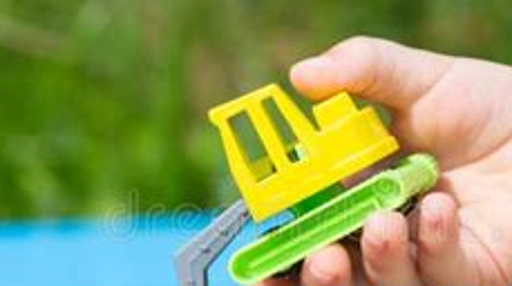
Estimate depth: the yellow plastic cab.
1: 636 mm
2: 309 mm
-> 1
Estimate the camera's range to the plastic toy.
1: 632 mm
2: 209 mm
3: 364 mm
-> 1
